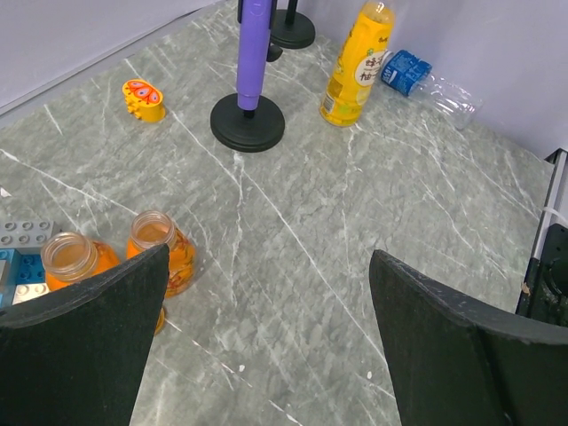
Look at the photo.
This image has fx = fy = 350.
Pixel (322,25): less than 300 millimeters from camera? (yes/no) No.
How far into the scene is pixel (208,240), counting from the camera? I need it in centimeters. It's roughly 43.6 centimeters from the lens.
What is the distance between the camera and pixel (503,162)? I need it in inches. 23.6 inches or so.
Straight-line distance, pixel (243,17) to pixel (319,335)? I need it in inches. Somewhere around 13.9 inches.
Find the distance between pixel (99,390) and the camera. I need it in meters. Depth: 0.095 meters.
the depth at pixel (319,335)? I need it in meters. 0.400 meters.
